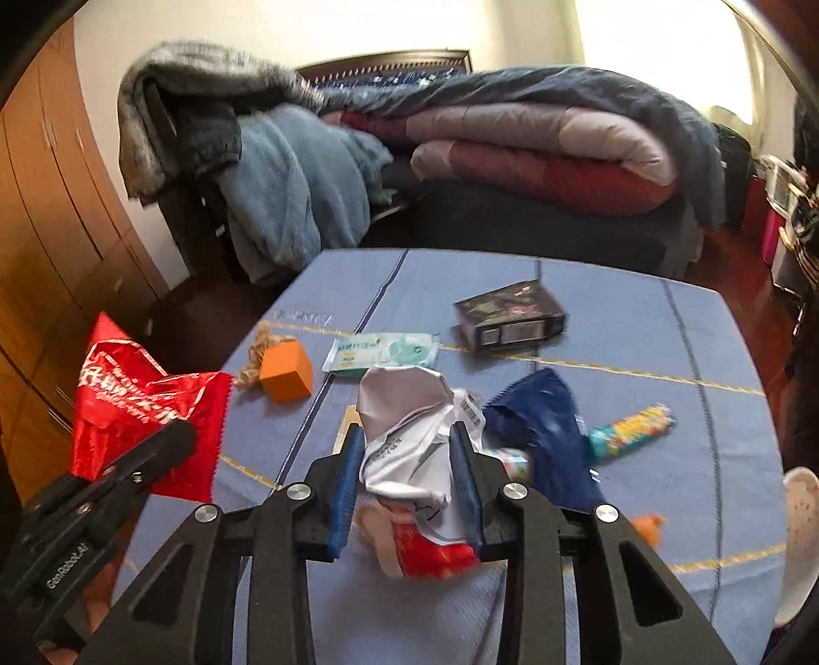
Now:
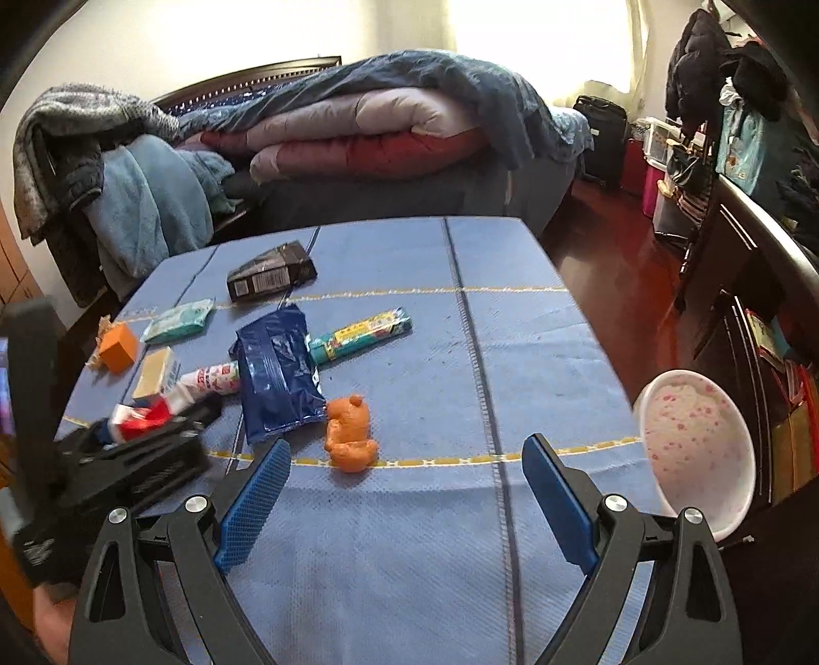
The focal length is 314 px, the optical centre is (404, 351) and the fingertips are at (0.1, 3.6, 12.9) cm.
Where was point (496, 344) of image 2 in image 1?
[727, 452]
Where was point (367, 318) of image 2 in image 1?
[640, 412]
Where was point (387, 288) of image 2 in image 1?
[642, 370]
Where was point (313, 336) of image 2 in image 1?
[589, 425]
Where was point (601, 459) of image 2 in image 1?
[766, 562]
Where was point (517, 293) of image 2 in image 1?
[736, 393]
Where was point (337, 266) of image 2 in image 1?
[575, 321]
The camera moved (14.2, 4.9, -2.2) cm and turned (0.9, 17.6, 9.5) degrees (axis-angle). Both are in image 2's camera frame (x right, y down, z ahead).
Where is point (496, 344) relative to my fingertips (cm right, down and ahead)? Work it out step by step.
In image 1: (727, 452)
Lens distortion: too large to triangulate
Depth by eye ≈ 22.8 cm
Right of the camera ≈ 6.9 cm
Down from the camera ≈ -0.6 cm
From the fingertips = (right, down, depth) - fingertips = (6.9, -0.6, 22.8) - (0.1, 3.6, 12.9) = (6.8, -4.2, 9.9) cm
If I closed now, would that point be between the fingertips? no
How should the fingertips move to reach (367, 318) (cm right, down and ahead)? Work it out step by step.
In image 1: (640, 412)
Lens distortion: too large to triangulate
Depth by eye ≈ 23.8 cm
Right of the camera = (x - centre x) · depth / focal length = (367 - 404) · 23.8 / 314 = -2.8 cm
Down from the camera = (y - centre y) · depth / focal length = (318 - 351) · 23.8 / 314 = -2.5 cm
From the fingertips = (right, down, depth) - fingertips = (-2.8, -2.5, 23.8) - (0.1, 3.6, 12.9) = (-2.9, -6.1, 10.9) cm
If I closed now, would that point be between the fingertips? no
